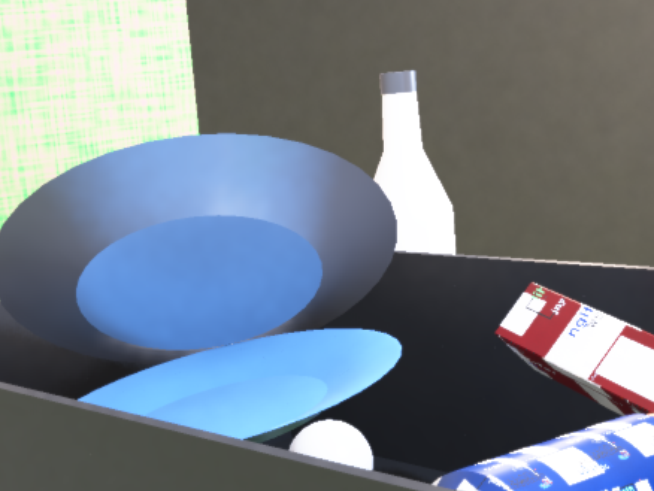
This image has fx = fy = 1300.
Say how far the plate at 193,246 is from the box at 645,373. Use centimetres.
About 26.7 centimetres.
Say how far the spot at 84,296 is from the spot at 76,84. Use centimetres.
About 62.3 centimetres.
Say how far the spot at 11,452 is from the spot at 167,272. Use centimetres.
About 17.2 centimetres.
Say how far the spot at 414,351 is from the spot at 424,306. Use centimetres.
About 3.8 centimetres.
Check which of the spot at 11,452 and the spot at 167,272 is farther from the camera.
The spot at 167,272.
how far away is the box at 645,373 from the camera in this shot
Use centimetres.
About 68.4 centimetres.
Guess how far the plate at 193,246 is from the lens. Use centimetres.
About 76.4 centimetres.
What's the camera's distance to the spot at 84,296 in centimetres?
About 78.9 centimetres.
